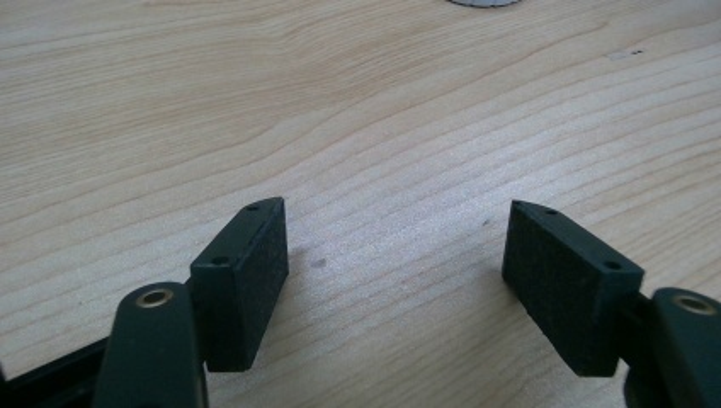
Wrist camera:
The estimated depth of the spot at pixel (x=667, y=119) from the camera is 5.4 inches.
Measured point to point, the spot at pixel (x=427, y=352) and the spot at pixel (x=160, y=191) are 3.9 inches apart.
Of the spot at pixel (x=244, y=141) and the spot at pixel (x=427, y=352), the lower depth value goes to the spot at pixel (x=427, y=352).
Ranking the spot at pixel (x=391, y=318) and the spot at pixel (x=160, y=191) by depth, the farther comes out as the spot at pixel (x=160, y=191).
